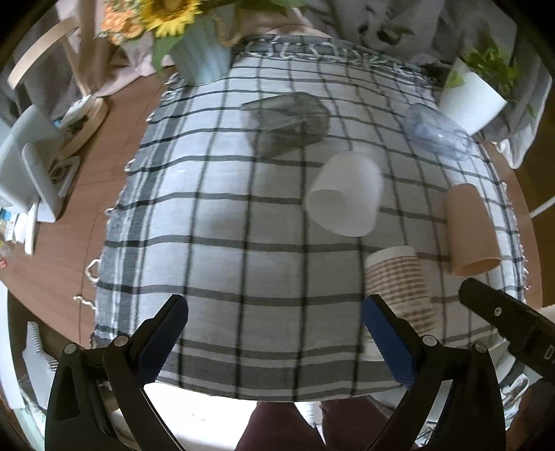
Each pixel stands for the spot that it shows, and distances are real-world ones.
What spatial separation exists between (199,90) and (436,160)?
0.43m

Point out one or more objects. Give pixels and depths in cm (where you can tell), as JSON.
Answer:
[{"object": "peach cup", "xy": [469, 230]}, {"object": "checked cloth", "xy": [222, 222], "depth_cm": 22.0}, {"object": "clear bluish cup", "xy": [437, 132]}, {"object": "white cup", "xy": [343, 194], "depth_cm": 16.1}, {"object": "wooden table", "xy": [114, 146], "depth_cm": 27.3}, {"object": "white plant pot", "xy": [473, 95]}]

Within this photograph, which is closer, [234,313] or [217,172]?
[234,313]

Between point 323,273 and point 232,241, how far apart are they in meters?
0.10

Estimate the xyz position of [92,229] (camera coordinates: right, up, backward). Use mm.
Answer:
(-260, 9, -222)

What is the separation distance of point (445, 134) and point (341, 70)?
0.26 m

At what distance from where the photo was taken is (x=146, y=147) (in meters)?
0.26

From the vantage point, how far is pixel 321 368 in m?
0.17

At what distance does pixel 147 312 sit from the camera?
0.612 feet

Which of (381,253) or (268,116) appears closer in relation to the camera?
(381,253)

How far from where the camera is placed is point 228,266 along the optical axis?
0.20m

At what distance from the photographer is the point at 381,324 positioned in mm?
83

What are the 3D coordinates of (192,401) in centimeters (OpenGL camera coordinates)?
(-28.7, -58.1, -53.5)

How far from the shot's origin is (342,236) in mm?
215

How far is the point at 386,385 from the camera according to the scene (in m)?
0.16

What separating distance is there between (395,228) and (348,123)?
17.0 cm

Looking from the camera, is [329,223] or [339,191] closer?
[339,191]

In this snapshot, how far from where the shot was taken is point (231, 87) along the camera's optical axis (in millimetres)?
303
